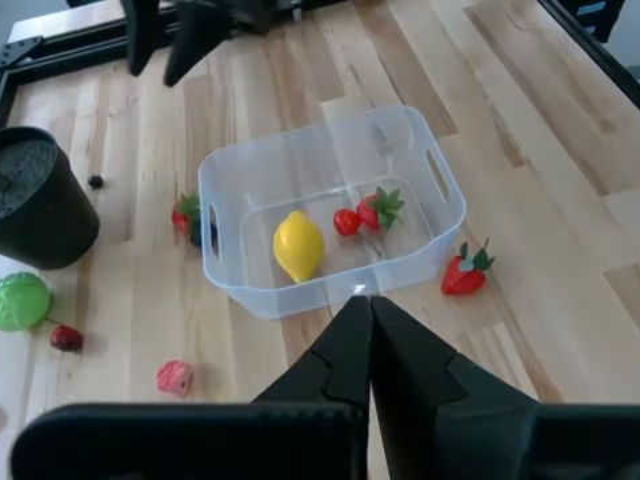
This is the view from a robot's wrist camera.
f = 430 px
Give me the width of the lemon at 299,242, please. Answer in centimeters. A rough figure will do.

5 cm

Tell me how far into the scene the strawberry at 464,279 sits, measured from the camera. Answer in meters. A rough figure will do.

0.35 m

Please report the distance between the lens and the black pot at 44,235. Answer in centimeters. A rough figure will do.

38 cm

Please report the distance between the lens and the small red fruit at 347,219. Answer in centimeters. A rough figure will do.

39 cm

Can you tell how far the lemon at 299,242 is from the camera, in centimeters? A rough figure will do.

35 cm

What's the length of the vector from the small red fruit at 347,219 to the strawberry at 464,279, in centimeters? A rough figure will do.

11 cm

